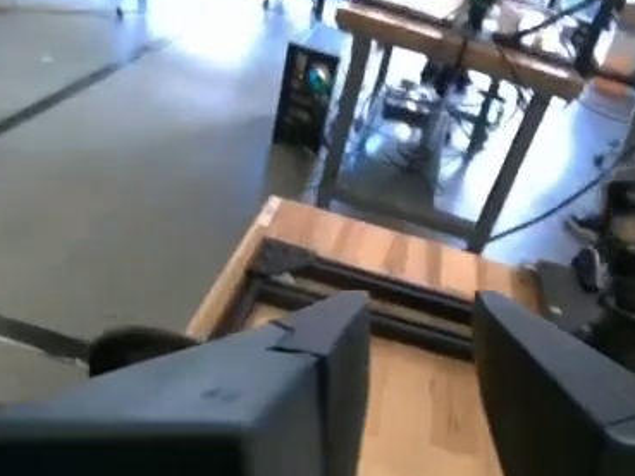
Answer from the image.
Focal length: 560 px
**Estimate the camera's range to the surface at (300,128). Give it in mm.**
Roughly 2422 millimetres.

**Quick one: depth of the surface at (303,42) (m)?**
I'd say 2.306 metres.

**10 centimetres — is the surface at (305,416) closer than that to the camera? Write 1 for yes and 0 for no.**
1

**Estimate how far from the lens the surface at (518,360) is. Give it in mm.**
Roughly 78 millimetres.

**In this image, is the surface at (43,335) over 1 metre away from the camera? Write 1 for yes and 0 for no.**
1

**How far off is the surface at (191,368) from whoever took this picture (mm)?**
Roughly 66 millimetres.

